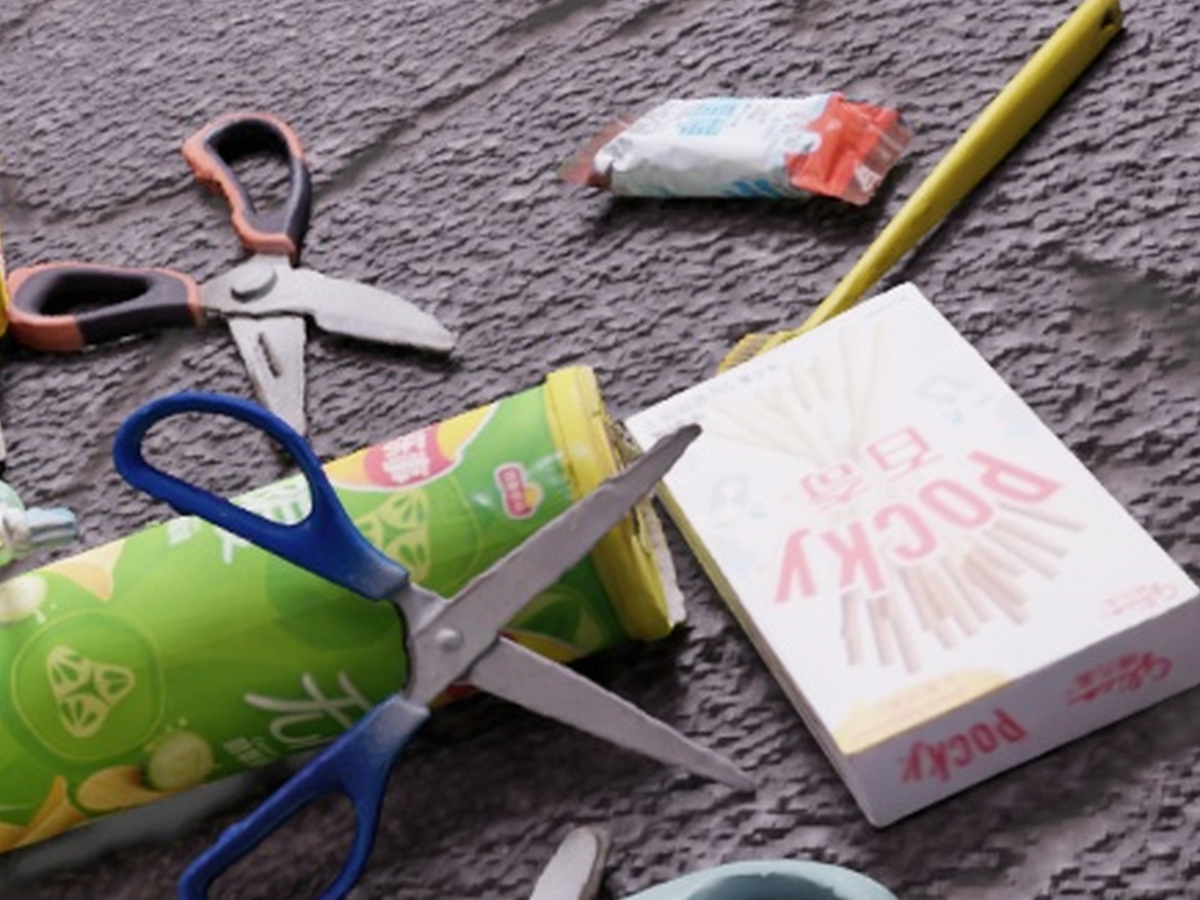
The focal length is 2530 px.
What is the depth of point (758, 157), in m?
0.757
